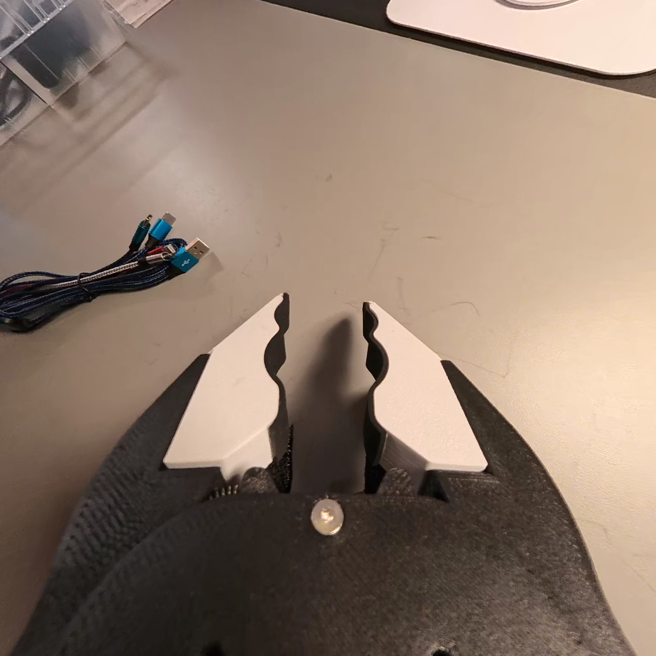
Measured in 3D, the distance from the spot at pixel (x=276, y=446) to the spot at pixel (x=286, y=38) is 0.393 meters.
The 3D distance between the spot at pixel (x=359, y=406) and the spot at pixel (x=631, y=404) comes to 0.125 meters.
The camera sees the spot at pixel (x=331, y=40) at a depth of 0.266 meters.
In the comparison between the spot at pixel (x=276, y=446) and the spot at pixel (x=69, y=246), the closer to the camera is the spot at pixel (x=276, y=446).
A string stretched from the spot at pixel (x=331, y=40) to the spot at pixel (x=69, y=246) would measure 0.316 meters.
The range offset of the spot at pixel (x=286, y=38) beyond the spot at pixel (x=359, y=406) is 0.132 meters.
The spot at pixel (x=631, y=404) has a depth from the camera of 0.126 meters.
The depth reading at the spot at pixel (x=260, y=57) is 0.283 meters.
